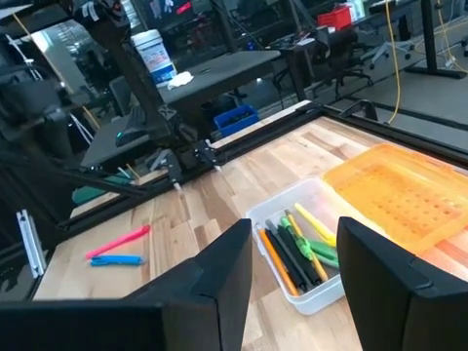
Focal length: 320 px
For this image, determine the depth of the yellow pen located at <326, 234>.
About 41.0 centimeters
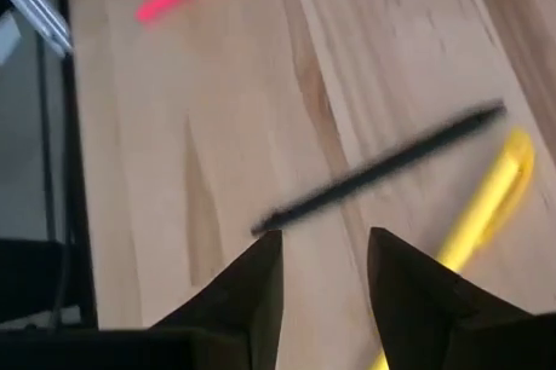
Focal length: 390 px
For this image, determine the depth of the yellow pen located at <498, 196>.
About 16.5 centimeters
